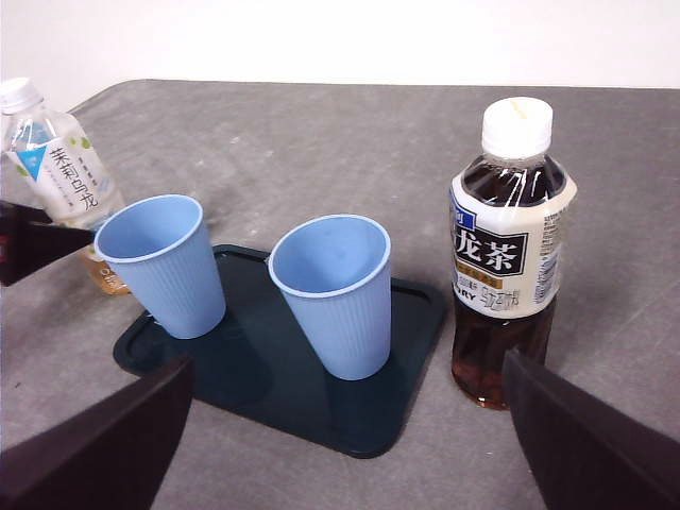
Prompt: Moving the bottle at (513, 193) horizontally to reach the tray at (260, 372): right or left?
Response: left

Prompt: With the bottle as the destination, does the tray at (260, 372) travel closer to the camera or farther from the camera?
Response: closer

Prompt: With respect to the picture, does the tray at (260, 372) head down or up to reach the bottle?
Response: up

